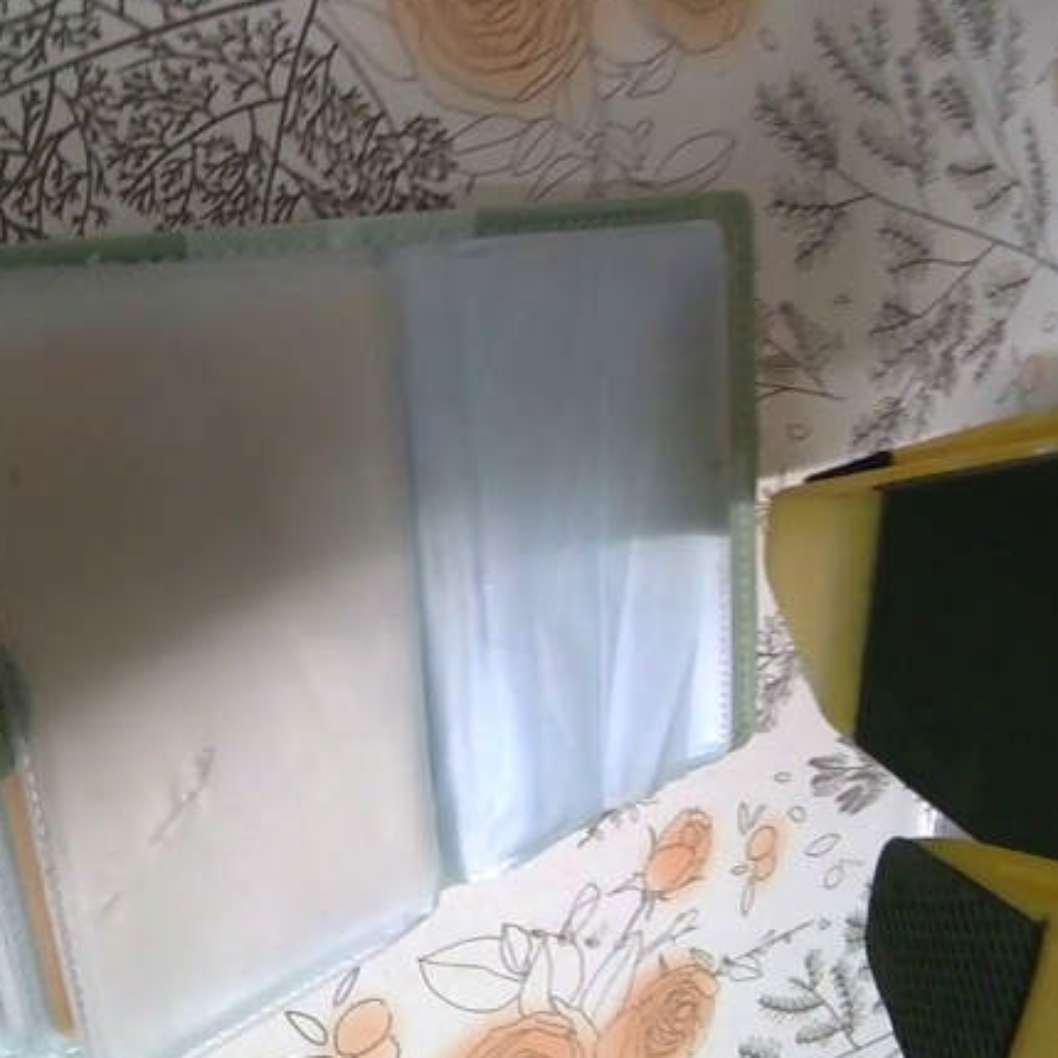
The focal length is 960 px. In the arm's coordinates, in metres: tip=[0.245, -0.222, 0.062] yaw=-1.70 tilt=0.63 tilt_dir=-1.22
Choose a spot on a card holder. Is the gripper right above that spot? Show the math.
Card holder: pixel (341, 529)
Spot straight below the gripper: (255, 750)
Offset right in the image ≈ 0.014 m
Offset up in the image ≈ 0.028 m
Image right, in the arm's axes = (cos(yaw), sin(yaw)) = (cos(-1.70), sin(-1.70)) = (-0.129, -0.992)
Image up, in the arm's axes = (-sin(yaw), cos(yaw)) = (0.992, -0.129)
Move = offset right × image right + offset up × image up = 0.014 × (-0.129, -0.992) + 0.028 × (0.992, -0.129) = (0.026, -0.018) m
Target = tip + move = (0.245, -0.222) + (0.026, -0.018) = (0.271, -0.240) m
Length of the move = √(0.026² + (-0.018)²) = 0.032 m
Lined up (within 0.02 m)? 0.032 ≥ 0.02, so no
